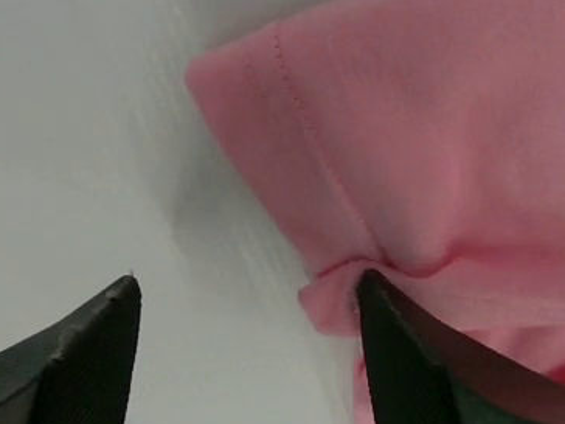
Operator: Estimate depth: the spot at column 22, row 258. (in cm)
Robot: 19.1 cm.
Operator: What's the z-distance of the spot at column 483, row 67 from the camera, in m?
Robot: 0.125 m.
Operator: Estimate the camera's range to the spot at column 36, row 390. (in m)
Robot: 0.080 m.
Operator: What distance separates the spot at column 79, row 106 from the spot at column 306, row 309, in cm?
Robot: 8.1 cm.
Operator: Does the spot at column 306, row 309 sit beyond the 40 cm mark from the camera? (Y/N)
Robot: N.
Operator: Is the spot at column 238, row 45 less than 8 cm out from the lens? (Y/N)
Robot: N.
